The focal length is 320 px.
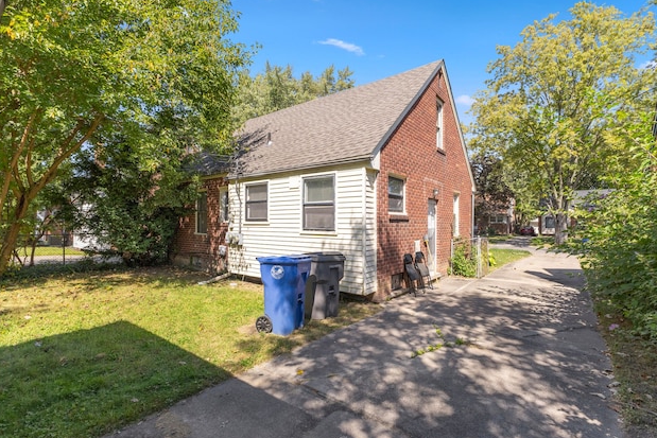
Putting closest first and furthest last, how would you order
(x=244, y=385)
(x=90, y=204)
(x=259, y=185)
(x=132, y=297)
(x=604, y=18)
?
(x=244, y=385) < (x=132, y=297) < (x=259, y=185) < (x=90, y=204) < (x=604, y=18)

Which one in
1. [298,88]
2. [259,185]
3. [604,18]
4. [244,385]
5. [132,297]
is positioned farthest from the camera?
[298,88]

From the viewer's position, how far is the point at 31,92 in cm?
663

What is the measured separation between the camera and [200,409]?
339 centimetres

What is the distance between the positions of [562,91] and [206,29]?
23.8 metres

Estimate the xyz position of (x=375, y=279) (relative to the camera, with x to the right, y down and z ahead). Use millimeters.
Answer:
(1123, 1461, 7841)

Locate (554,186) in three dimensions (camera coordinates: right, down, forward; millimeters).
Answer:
(16671, -2431, 24118)

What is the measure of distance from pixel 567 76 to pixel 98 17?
2624cm

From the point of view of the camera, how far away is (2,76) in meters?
6.41

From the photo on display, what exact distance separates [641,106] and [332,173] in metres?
23.9

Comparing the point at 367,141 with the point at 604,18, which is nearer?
the point at 367,141

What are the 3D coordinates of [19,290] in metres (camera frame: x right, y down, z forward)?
(-8.37, 1.93, 8.70)

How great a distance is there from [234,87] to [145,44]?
3576 mm

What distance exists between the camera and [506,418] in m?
3.30

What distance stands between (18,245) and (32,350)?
9.45 m

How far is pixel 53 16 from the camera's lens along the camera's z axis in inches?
246

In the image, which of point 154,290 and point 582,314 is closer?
point 582,314

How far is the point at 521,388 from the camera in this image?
3890 millimetres

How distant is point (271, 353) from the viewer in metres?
4.86

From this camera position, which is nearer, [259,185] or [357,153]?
[357,153]

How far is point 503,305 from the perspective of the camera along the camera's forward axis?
7.70 meters

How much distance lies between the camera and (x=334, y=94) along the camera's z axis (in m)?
13.0

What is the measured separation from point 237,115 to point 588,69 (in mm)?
23002
